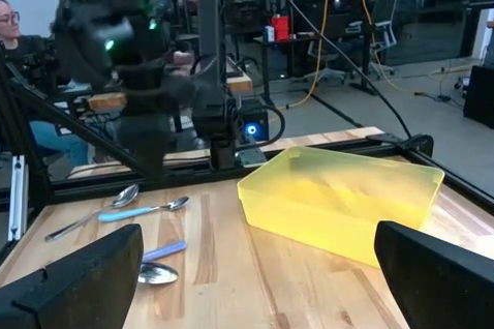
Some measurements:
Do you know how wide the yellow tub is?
Approximately 27.3 centimeters.
